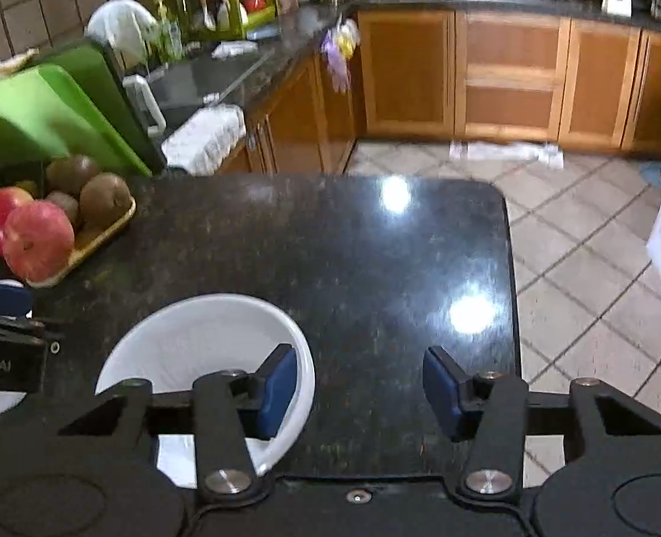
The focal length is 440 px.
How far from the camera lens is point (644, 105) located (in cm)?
181.0

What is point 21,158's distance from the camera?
0.560 metres

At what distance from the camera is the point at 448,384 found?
3.89 inches

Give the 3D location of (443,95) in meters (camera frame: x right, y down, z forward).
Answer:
(0.584, -0.903, 2.147)

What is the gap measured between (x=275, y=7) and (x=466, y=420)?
2.074 meters

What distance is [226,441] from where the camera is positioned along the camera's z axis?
2.76 inches

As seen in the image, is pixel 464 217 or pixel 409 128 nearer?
pixel 464 217

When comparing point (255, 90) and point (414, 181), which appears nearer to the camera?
point (414, 181)

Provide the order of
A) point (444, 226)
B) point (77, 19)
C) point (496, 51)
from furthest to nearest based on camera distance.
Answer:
point (496, 51) → point (77, 19) → point (444, 226)

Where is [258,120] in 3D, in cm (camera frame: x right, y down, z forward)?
(-19.0, -38.1, 109.9)

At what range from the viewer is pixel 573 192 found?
1932 mm

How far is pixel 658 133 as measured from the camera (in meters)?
1.885

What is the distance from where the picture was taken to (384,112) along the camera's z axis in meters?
2.314

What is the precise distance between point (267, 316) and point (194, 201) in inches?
9.92

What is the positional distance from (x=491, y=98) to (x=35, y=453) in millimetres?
2392

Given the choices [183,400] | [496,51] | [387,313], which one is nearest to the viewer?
[183,400]

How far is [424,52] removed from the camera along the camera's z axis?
6.575 ft

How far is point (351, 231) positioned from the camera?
38.0 cm

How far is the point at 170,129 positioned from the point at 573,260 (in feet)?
5.044

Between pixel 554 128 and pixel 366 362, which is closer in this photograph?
pixel 366 362

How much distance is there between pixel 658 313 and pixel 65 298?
5.856 ft

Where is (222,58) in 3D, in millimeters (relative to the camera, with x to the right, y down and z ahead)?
(-378, -704, 1362)

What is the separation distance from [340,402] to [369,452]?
0.124 ft
